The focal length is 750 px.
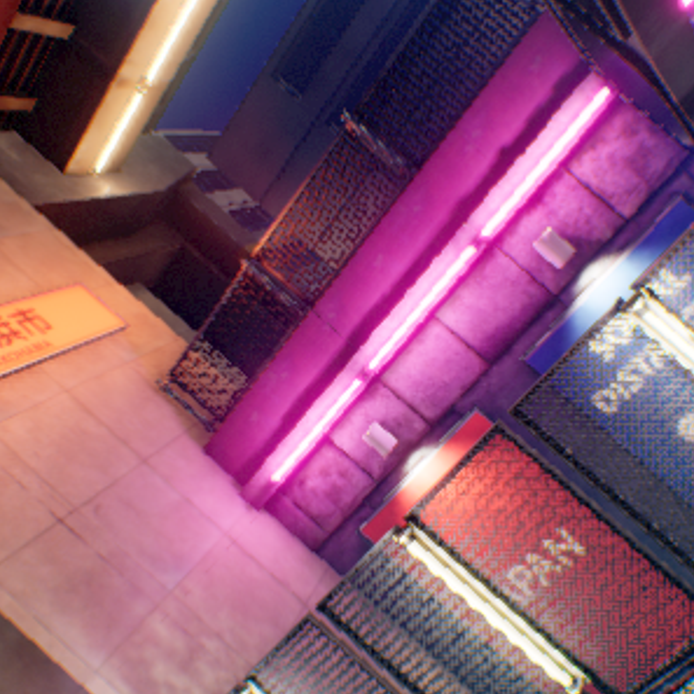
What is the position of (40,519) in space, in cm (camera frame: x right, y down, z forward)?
(-354, 202, 866)

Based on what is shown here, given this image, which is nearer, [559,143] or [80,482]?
[559,143]

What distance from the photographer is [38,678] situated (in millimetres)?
7628

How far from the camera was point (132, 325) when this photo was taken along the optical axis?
12.9m

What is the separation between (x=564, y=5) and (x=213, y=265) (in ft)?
54.8

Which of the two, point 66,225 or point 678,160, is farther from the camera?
point 66,225

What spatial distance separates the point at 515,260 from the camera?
9294 millimetres

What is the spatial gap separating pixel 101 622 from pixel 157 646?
684 mm

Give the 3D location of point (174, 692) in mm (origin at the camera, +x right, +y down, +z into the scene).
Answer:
(-1867, 3752, 7991)

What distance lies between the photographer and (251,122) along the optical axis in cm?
3157

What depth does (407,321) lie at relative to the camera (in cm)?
961

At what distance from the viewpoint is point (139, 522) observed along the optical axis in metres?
9.56

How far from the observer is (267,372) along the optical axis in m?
10.8

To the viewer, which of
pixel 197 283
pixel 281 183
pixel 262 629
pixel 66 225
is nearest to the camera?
pixel 262 629

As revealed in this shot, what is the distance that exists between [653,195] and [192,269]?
14.6 metres

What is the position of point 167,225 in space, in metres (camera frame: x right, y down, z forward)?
(-5.02, -3.35, 21.14)

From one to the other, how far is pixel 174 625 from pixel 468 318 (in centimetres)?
519

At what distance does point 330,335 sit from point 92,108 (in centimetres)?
882

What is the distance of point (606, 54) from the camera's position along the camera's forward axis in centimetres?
706

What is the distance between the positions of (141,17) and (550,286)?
409 inches

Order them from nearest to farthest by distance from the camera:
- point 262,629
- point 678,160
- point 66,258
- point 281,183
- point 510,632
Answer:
1. point 510,632
2. point 678,160
3. point 262,629
4. point 66,258
5. point 281,183

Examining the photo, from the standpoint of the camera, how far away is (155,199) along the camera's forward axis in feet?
62.1

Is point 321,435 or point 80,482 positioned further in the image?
point 321,435
